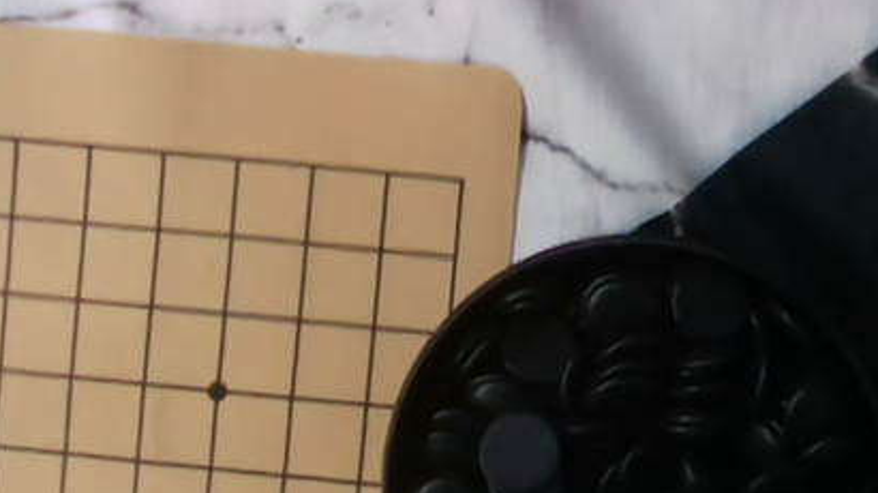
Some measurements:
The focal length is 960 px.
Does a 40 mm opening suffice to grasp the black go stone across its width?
yes

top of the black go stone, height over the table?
39 mm

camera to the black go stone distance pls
254 mm

